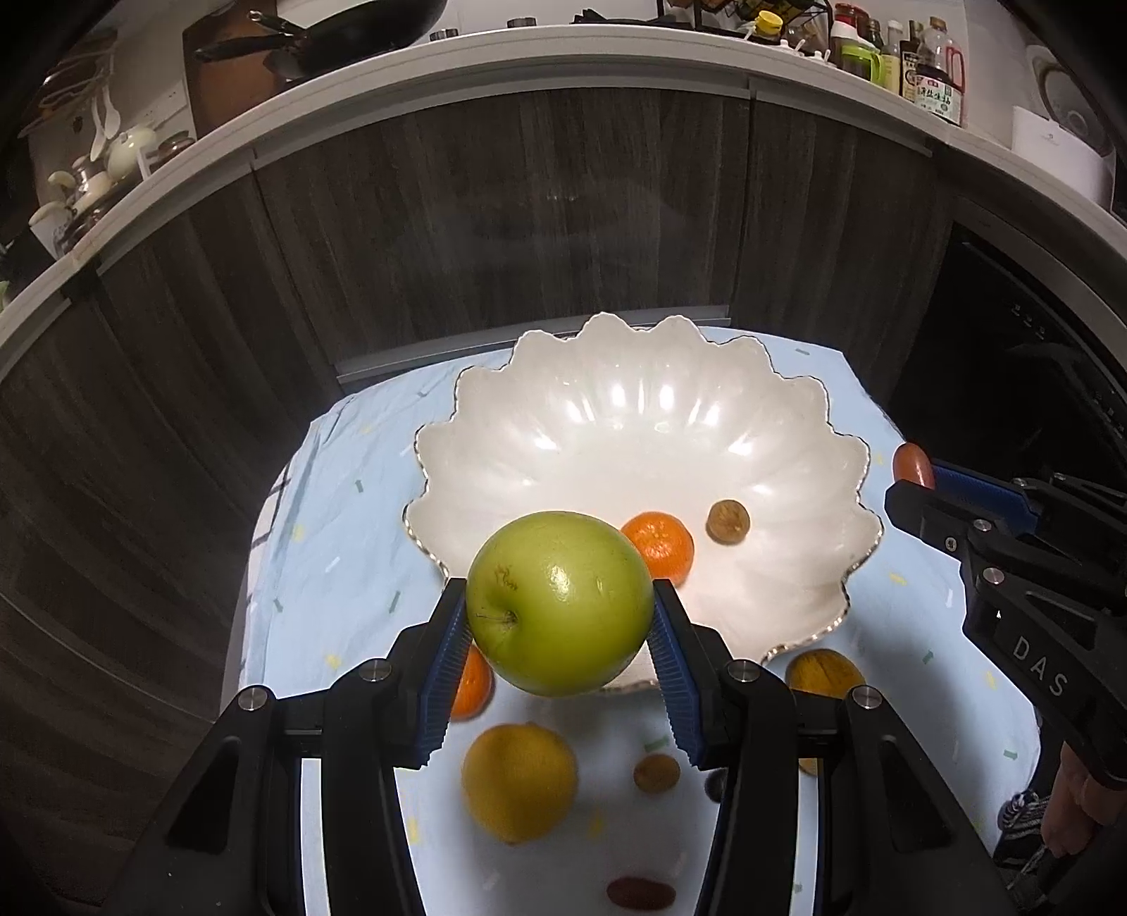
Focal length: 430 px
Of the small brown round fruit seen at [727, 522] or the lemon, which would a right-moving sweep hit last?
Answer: the small brown round fruit
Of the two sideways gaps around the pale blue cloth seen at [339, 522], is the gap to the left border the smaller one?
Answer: yes
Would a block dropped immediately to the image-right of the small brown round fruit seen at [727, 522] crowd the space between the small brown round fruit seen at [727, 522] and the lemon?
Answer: no
